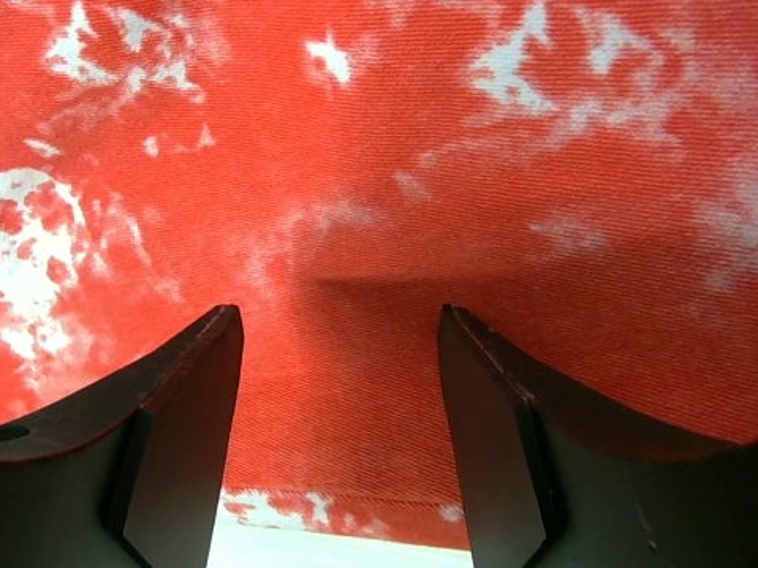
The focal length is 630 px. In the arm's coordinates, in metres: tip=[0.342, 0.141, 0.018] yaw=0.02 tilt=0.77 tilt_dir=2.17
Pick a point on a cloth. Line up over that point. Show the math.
Cloth: at (337, 97)
Going straight down, the gripper lands at: (357, 306)
Gap right in the image ≈ -0.004 m
Gap up in the image ≈ 0.052 m
Image right, in the arm's axes = (cos(yaw), sin(yaw)) = (cos(0.02), sin(0.02)) = (1.000, 0.020)
Image up, in the arm's axes = (-sin(yaw), cos(yaw)) = (-0.020, 1.000)
Move = gap right * image right + gap up * image up = -0.004 * (1.000, 0.020) + 0.052 * (-0.020, 1.000) = (-0.005, 0.052) m
New position = tip + move = (0.342, 0.141) + (-0.005, 0.052) = (0.337, 0.193) m
Distance to move = sqrt((-0.005)^2 + 0.052^2) = 0.052 m
Lined up already (within 0.02 m)? 0.052 >= 0.02, so no
